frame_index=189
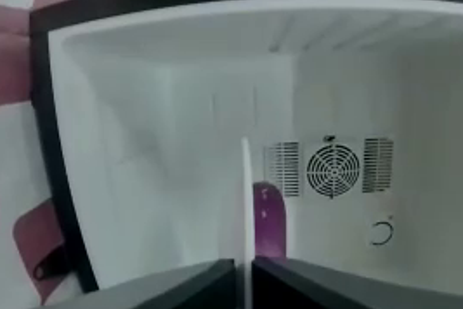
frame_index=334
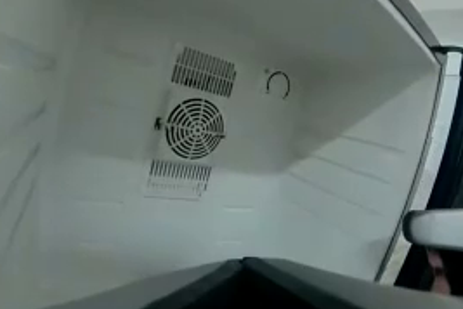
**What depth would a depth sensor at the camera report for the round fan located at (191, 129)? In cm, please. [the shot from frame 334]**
35.6 centimetres

